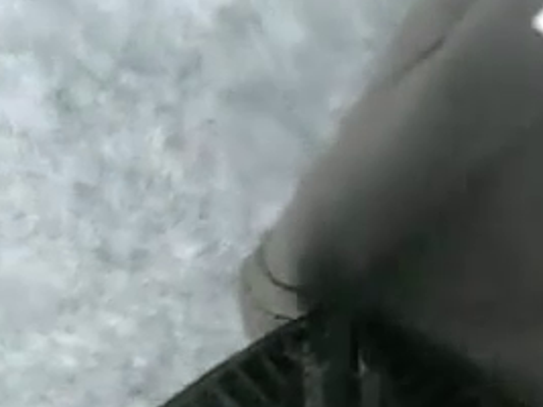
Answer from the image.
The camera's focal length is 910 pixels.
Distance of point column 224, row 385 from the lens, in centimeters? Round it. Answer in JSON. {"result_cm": 12}
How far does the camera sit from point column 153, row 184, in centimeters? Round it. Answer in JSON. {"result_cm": 14}
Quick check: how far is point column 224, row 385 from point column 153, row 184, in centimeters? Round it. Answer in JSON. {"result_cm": 4}
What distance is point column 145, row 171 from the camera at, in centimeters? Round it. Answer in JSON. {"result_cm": 14}
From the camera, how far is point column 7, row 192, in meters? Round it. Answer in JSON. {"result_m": 0.15}
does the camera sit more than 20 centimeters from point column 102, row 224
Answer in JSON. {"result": false}
